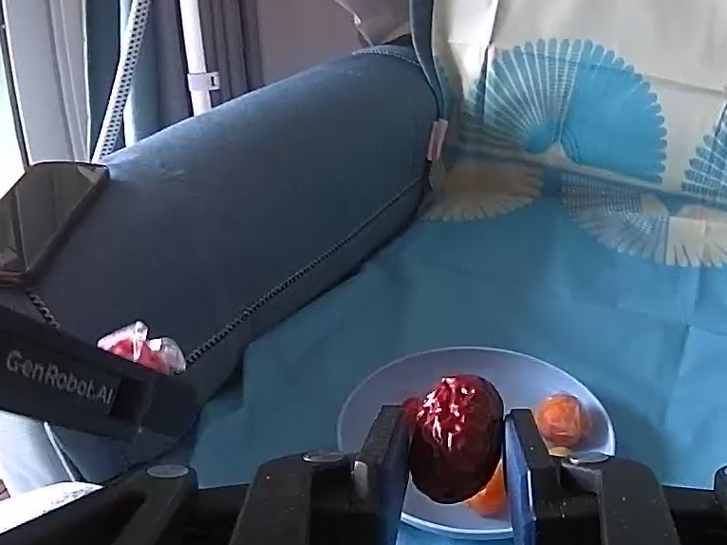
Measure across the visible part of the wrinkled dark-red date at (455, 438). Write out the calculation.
True size ≈ 2.4 cm
Edge pixels: (452, 375), (460, 502)
Size in the image = √((460 - 452)² + (502 - 375)²) = 127 px
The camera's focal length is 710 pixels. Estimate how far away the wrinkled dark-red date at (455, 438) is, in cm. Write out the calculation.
Depth = focal length · true size / size in the image = 710 · 2.4 / 127 = 13.4 cm
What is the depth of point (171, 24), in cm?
104.5
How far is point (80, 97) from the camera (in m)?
1.136
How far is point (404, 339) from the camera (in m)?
0.637
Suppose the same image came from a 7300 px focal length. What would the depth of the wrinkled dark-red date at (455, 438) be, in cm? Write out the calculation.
Depth = focal length · true size / size in the image = 7300 · 2.4 / 127 = 138.0 cm
